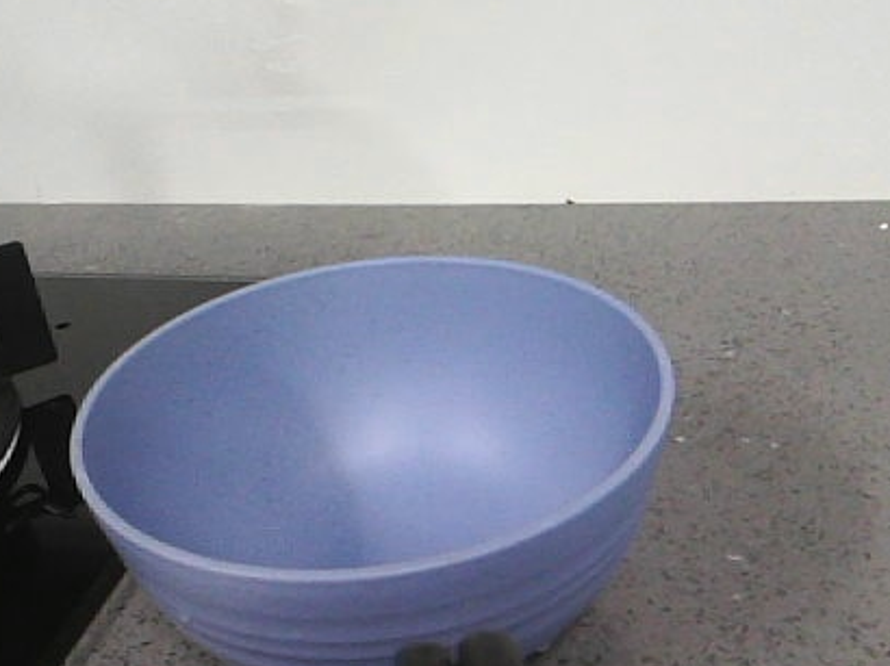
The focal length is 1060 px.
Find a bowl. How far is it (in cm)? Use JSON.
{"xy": [350, 463], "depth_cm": 32.9}
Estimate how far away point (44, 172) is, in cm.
59.9
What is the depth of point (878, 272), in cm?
45.3
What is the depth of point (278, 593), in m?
0.206
